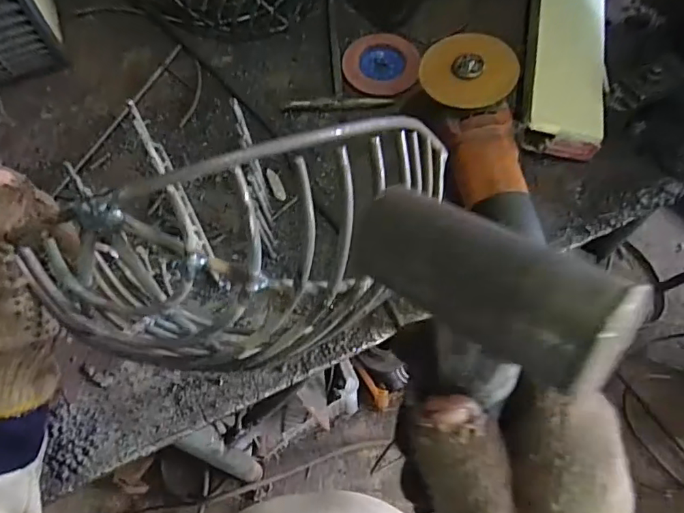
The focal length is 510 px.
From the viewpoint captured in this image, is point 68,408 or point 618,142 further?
point 618,142

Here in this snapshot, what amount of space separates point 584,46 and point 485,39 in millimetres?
140

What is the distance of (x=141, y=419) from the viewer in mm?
436

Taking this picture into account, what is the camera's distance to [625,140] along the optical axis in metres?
0.57

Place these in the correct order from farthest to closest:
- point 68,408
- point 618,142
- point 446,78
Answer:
1. point 618,142
2. point 446,78
3. point 68,408

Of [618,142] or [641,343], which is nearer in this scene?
[618,142]

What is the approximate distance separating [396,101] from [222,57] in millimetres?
233

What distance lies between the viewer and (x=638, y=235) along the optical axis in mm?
1506

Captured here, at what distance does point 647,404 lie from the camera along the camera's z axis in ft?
4.24

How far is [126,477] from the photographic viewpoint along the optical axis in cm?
112.1

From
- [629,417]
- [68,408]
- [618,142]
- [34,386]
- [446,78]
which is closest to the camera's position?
[34,386]

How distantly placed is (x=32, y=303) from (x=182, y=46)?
520 mm

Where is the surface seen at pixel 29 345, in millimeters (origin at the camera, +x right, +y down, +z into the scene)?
(-148, 42, 233)

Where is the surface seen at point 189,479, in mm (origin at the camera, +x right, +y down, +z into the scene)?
(-368, 538, 1208)

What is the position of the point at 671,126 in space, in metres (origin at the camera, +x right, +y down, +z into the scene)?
(0.337, -0.133, 0.543)

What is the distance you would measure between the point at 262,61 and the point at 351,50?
0.371 ft

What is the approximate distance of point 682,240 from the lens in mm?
1484

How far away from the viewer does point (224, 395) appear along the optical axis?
445mm

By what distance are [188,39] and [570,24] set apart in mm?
463

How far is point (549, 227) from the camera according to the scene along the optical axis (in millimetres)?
536

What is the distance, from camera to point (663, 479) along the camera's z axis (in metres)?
1.23

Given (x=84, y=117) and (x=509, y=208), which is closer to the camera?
(x=509, y=208)

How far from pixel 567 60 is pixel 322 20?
0.30m
